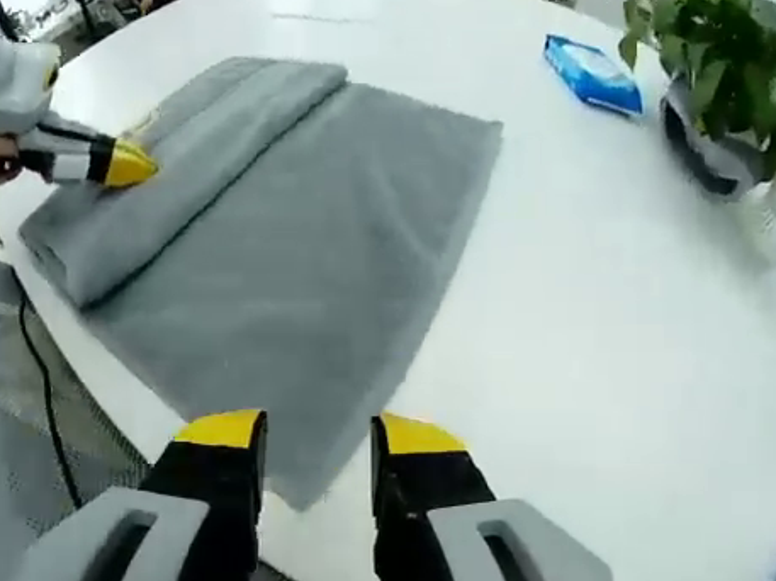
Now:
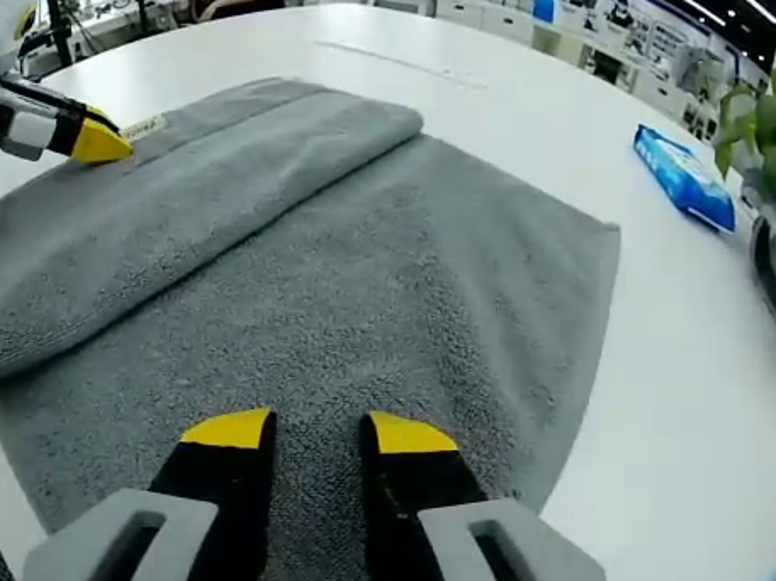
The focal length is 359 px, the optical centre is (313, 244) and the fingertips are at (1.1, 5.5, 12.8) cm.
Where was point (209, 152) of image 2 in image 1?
[199, 125]
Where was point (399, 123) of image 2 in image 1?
[328, 77]
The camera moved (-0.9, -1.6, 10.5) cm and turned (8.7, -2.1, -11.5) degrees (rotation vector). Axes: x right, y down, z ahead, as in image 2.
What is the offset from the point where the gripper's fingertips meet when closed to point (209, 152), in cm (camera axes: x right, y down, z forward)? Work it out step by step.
Same point in image 1: (199, 125)
Lens distortion: too large to triangulate
Depth by eye: about 23.9 cm
Right of the camera: about -7.3 cm
Down from the camera: about -6.5 cm
Offset = (right, down, depth) - fingertips = (-7.3, -6.5, 23.9) - (1.1, 5.5, 12.8) = (-8.4, -12.0, 11.1) cm
Between the fingers? no
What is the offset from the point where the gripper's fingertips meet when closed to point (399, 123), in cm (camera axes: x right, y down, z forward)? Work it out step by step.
Same point in image 1: (328, 77)
Lens distortion: small
With the camera's turn undone = (328, 77) rotated by (-8.7, 2.1, 11.5) degrees = (366, 146)
Shift in x = 366 - 399 = -33 px
Pixels from centre = 366 - 313 = 53 px
Depth = (focal length * move right - pixels from centre * move ahead) / shift = (359 * (-0.9) - 53 * 10.5) / (-33) = (-323.1 - 556.5) / (-33) = -879.6 / (-33) = 26.7 cm
Right of the camera: about 6.8 cm
Down from the camera: about -9.6 cm
Offset = (right, down, depth) - fingertips = (6.8, -9.6, 26.7) - (1.1, 5.5, 12.8) = (5.7, -15.1, 13.9) cm
Between the fingers? no
